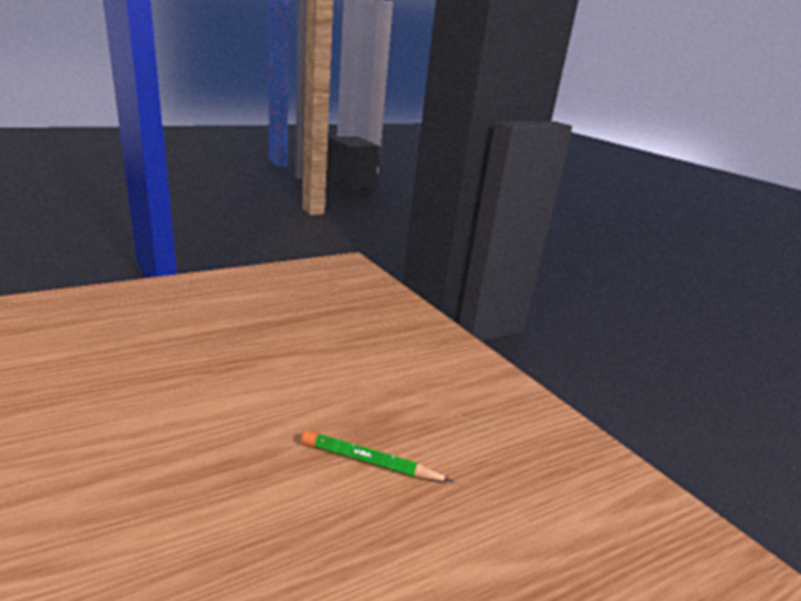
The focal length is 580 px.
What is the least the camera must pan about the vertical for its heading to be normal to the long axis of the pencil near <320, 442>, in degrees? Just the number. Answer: 17
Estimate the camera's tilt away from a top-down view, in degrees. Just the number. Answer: 65
